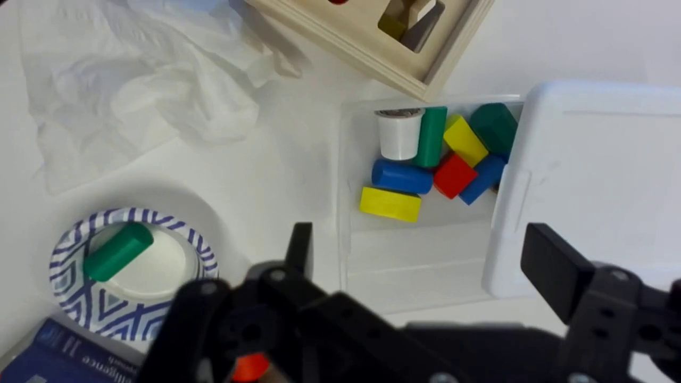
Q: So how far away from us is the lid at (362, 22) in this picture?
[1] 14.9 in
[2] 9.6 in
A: [2] 9.6 in
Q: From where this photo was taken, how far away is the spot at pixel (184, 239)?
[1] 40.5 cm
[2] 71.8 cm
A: [1] 40.5 cm
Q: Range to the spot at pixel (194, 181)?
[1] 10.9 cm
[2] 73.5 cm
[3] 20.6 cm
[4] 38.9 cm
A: [4] 38.9 cm
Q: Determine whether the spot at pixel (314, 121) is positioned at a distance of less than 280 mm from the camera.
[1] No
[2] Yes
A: [1] No
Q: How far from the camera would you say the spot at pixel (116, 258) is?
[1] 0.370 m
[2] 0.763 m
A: [1] 0.370 m
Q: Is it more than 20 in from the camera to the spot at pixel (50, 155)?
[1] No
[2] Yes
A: [1] No
